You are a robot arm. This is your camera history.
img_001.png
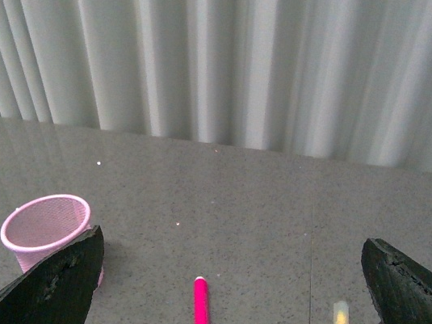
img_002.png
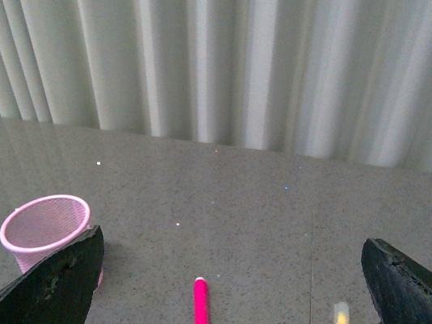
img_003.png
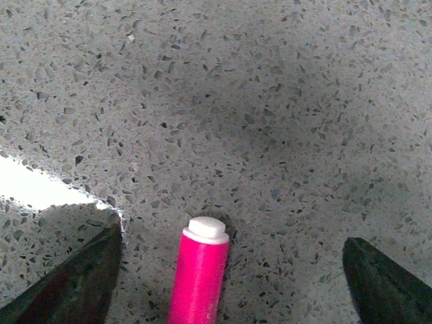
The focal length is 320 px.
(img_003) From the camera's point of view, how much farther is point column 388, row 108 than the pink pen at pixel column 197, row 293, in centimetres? 2.4 centimetres
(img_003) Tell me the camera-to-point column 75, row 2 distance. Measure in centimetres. 9.6 centimetres
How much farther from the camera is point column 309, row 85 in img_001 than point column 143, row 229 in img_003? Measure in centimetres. 53.6 centimetres
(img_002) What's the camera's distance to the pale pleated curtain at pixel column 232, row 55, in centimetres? 64.4 centimetres
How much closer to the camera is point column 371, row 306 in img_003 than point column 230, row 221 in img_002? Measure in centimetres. 39.8 centimetres
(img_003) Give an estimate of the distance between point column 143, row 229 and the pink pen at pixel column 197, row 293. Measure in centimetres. 2.6 centimetres
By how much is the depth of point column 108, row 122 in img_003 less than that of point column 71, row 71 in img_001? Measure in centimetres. 64.1 centimetres
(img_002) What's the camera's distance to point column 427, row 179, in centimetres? 60.0 centimetres
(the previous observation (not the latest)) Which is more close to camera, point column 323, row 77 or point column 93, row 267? point column 93, row 267
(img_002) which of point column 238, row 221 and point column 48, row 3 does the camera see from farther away point column 48, row 3
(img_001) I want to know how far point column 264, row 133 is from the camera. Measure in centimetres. 67.2 centimetres
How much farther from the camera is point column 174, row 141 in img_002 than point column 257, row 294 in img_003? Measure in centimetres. 61.4 centimetres
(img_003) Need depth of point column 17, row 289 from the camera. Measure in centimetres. 9.2 centimetres
